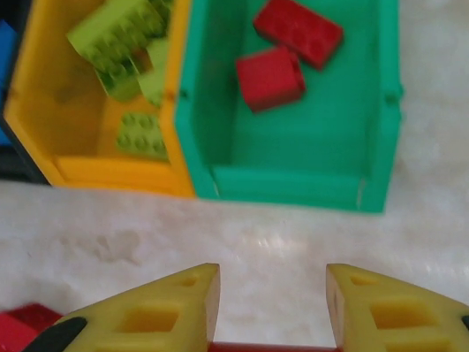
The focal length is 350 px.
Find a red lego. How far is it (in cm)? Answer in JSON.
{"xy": [288, 24], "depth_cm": 25.7}
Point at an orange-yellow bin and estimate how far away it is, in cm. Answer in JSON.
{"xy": [60, 114], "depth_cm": 25.6}
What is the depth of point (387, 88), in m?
0.174
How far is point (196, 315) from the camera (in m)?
0.064
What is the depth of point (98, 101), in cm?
29.3
